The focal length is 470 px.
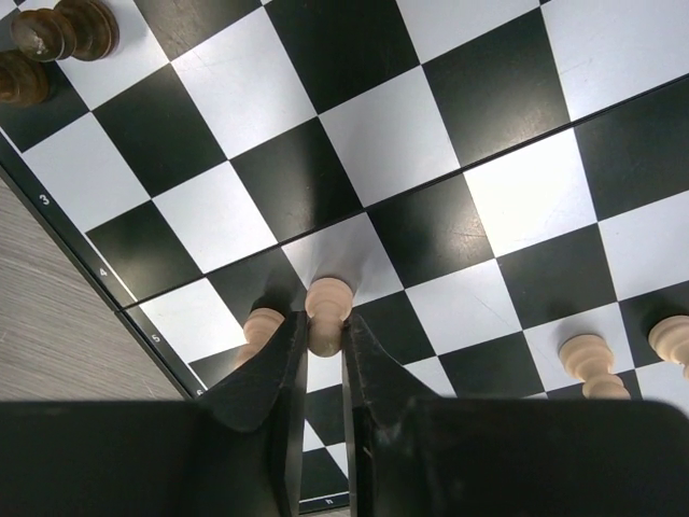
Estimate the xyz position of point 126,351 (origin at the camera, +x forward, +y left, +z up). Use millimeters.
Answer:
(210, 100, -43)

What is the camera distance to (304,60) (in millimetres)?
128

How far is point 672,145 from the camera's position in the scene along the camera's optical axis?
5.14 inches

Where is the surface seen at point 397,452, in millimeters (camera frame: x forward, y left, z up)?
(44, -5, -18)

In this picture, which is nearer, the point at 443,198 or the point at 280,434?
the point at 280,434

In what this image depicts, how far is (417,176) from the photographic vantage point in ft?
0.462

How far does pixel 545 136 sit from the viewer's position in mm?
132

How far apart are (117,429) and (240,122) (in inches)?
4.68

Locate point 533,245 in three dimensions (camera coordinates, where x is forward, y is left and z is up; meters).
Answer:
(0.148, -0.060, 0.004)

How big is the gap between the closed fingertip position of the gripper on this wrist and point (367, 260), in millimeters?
25

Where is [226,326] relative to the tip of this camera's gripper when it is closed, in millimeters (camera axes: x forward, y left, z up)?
(27, 38, -6)

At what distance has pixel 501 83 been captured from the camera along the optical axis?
0.414ft

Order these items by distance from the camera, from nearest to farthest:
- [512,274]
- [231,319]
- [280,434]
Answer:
[280,434] → [512,274] → [231,319]

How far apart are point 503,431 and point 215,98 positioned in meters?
0.128

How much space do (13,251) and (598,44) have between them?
220 mm

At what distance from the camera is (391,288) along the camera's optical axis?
161 millimetres

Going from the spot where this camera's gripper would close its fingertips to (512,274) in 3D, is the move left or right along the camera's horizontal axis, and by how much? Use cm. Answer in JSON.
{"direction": "right", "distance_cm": 6.2}

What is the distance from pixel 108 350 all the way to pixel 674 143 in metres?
0.229

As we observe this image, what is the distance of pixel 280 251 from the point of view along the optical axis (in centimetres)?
15.8

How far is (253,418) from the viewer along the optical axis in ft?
0.212

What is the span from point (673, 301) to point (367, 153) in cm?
11.2

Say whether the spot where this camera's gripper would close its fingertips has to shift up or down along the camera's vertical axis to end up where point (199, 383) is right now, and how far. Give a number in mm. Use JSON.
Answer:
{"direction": "down", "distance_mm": 33}

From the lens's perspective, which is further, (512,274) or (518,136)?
(512,274)

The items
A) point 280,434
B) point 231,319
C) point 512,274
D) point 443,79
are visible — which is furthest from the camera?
point 231,319

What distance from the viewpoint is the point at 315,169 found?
0.143m

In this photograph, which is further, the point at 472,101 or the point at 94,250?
the point at 94,250
